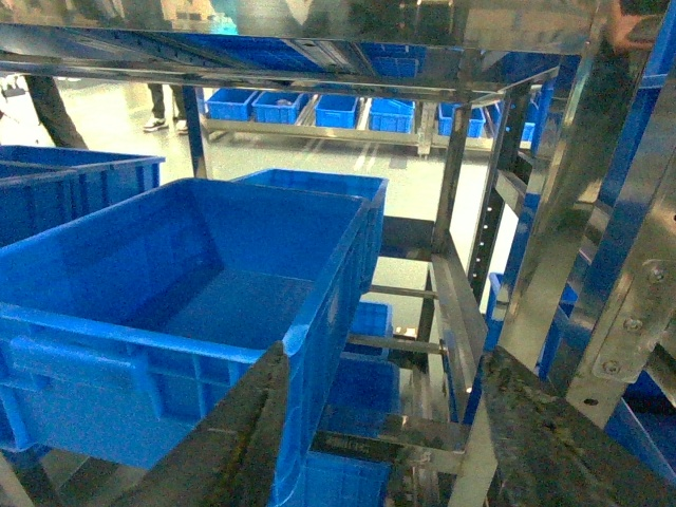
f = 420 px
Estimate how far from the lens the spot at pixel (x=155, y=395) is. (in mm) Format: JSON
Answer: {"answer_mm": 321}
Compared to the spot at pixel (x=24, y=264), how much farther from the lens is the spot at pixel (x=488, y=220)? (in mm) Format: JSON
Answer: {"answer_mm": 599}
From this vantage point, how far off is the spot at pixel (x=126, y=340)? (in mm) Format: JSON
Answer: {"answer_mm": 299}
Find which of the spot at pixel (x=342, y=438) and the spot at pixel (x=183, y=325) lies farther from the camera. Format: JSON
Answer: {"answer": "spot at pixel (x=183, y=325)"}
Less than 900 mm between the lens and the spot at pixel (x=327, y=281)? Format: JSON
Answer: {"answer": true}
